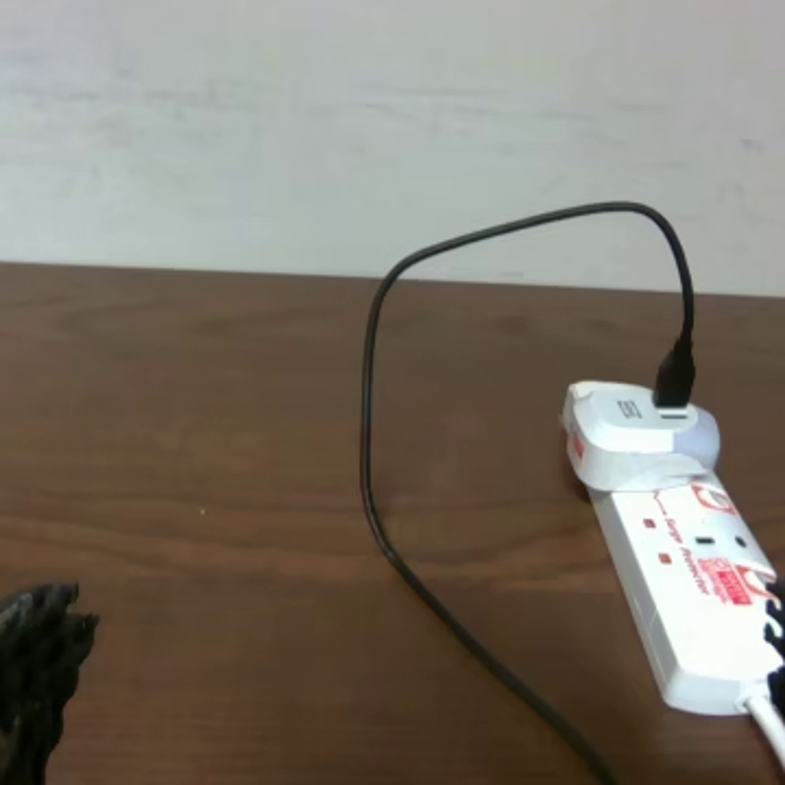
The white adapter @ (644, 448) lies at roughly 0.336 m from the camera.
In the photo, the white adapter is found to the right of the gripper.
The axial distance from the jaws to the black plug is 0.252 m.
In this image, the black plug sits on the gripper's right.
